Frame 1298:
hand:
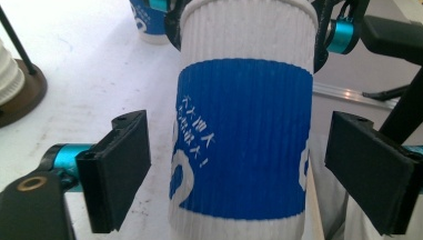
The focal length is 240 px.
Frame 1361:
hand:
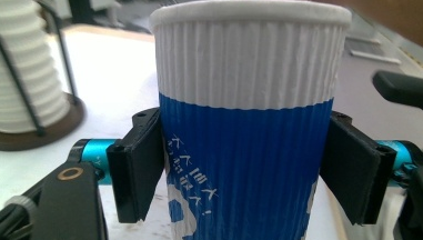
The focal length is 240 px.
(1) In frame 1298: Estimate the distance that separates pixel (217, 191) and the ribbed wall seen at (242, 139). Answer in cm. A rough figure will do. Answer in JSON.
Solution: {"estimate_cm": 2}
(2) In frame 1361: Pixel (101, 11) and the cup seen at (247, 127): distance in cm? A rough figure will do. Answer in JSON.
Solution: {"estimate_cm": 308}
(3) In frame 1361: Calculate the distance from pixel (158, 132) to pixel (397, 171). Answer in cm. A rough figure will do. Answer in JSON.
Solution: {"estimate_cm": 8}
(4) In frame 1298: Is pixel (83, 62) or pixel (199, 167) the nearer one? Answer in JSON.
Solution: {"estimate": "pixel (199, 167)"}
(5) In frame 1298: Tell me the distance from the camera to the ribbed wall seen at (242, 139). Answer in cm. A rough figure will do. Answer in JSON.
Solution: {"estimate_cm": 8}
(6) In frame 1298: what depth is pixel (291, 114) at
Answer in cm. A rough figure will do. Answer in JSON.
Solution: {"estimate_cm": 8}
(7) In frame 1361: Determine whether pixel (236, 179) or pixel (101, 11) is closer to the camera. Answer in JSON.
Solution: {"estimate": "pixel (236, 179)"}
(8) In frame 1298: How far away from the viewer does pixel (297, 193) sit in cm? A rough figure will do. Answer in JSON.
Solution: {"estimate_cm": 8}
